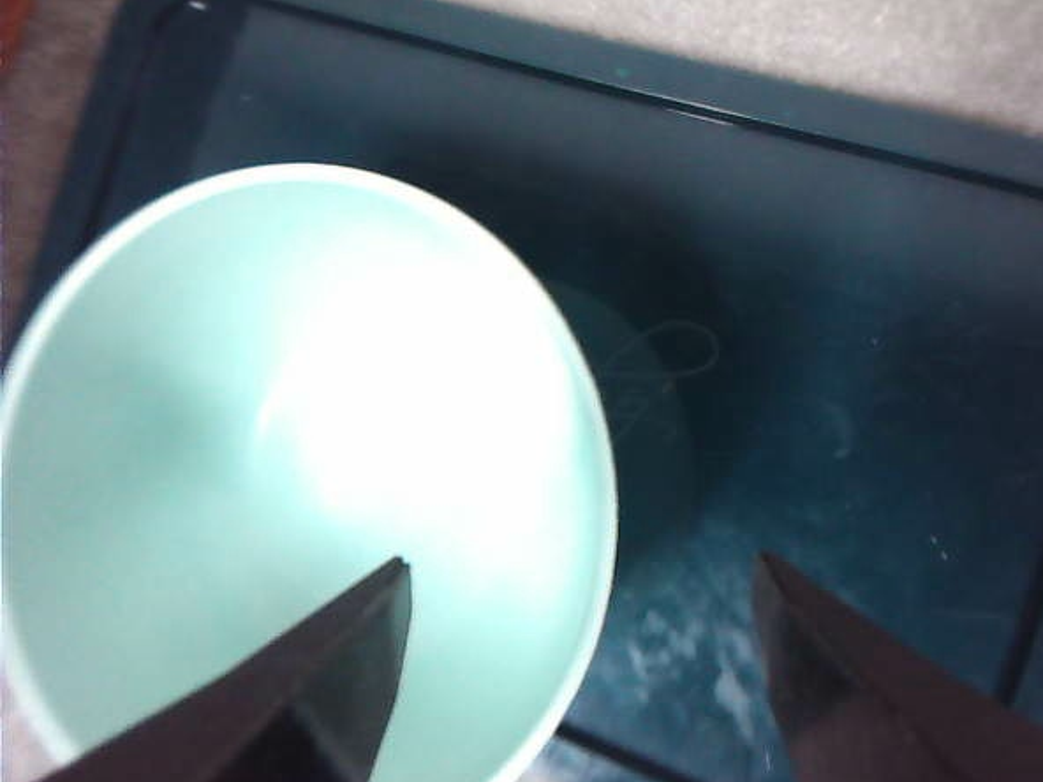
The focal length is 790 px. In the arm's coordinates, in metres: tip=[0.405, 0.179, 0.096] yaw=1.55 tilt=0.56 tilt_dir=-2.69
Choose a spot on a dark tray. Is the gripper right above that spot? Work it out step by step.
Dark tray: at (881, 411)
Spot straight below the gripper: (595, 575)
Offset right in the picture ≈ 0.049 m
Offset up in the picture ≈ 0.032 m
Picture right, in the arm's axes = (cos(yaw), sin(yaw)) = (cos(1.55), sin(1.55)) = (0.021, 1.000)
Picture up, in the arm's axes = (-sin(yaw), cos(yaw)) = (-1.000, 0.021)
Move = offset right * picture right + offset up * picture up = 0.049 * (0.021, 1.000) + 0.032 * (-1.000, 0.021) = (-0.031, 0.050) m
Goal = tip + move = (0.405, 0.179) + (-0.031, 0.050) = (0.374, 0.229) m
Distance to move = sqrt((-0.031)^2 + 0.050^2) = 0.059 m
Lined up (within 0.02 m)? 0.059 >= 0.02, so no
